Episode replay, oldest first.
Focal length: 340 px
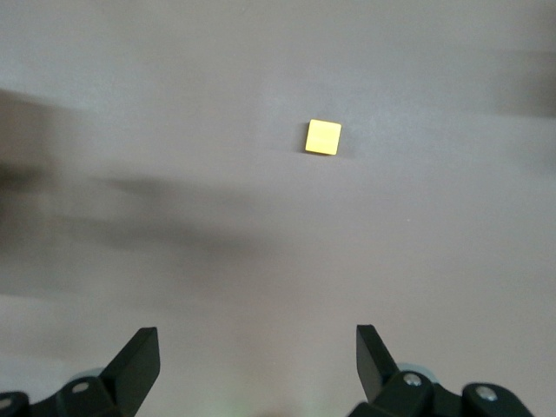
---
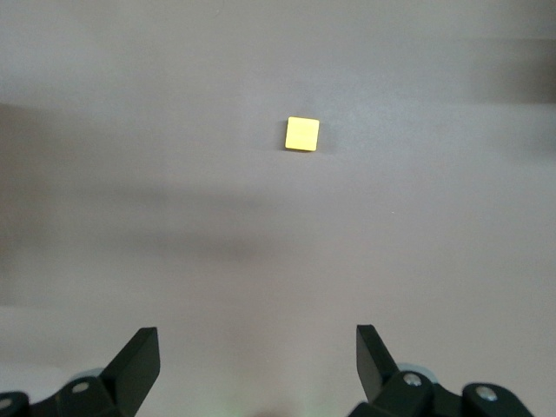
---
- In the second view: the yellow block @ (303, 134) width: 0.054 m
